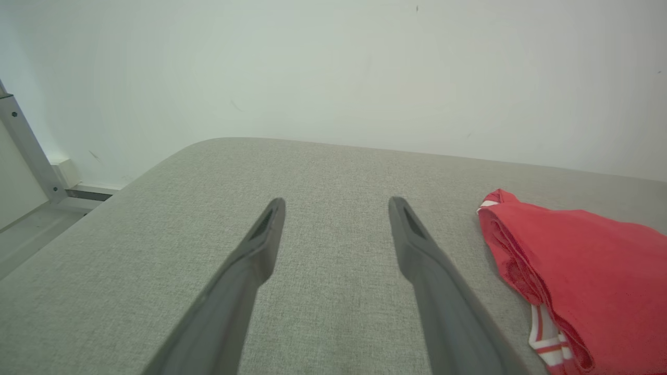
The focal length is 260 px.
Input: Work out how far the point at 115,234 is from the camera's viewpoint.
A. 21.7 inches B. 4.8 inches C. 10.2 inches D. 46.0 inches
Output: C
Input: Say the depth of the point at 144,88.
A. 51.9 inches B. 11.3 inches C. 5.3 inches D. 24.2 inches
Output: D
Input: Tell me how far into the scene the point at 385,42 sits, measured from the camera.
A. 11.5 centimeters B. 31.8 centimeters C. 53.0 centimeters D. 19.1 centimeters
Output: C
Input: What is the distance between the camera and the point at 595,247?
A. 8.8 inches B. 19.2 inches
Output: A
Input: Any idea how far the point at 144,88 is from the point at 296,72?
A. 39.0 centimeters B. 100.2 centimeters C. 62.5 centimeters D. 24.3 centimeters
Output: A
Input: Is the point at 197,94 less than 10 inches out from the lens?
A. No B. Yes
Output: A
